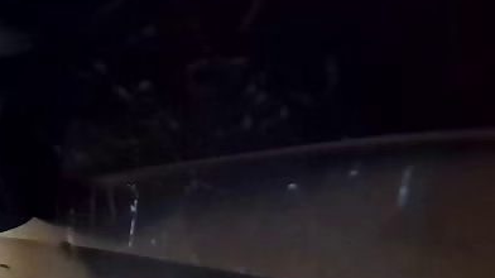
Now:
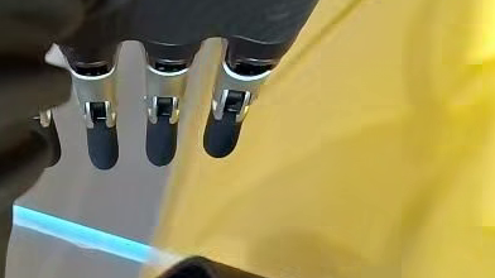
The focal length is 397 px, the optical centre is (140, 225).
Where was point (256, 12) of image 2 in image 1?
moved
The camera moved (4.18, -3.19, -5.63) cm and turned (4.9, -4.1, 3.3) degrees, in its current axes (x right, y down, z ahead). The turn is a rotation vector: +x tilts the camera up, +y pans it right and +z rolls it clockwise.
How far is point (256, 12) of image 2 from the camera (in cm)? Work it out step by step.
Same point in image 1: it moved, so can't triangulate
Depth by eye: about 8.3 cm
